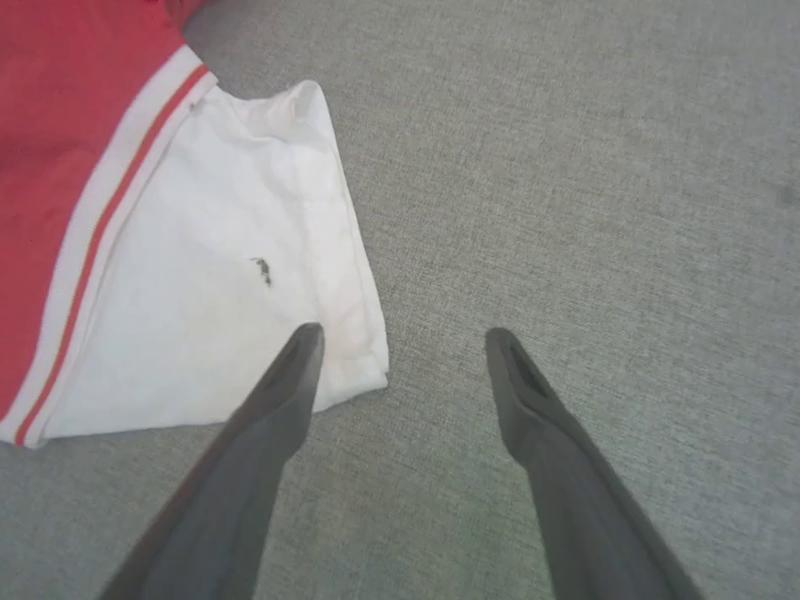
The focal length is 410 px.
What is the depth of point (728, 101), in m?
0.161
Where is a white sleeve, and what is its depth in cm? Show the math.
Location: (206, 251)
Opposite edges: (185, 119), (216, 422)
Apparent size = √((216 - 185)² + (422 - 119)²) = 305 px
Actual size ≈ 11.5 cm
Distance = focal length × actual size / apparent size = 410 × 11.5 / 305 = 15.5 cm
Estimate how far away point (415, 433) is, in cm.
13.3
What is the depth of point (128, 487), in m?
0.137
